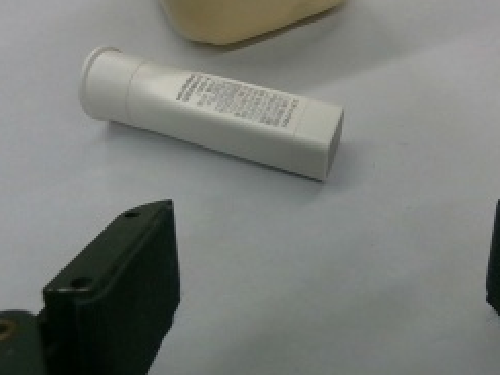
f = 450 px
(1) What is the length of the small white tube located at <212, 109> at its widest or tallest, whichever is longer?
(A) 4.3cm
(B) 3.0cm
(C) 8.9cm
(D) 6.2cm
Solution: (C)
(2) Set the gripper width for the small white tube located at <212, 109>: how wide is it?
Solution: 2.4cm
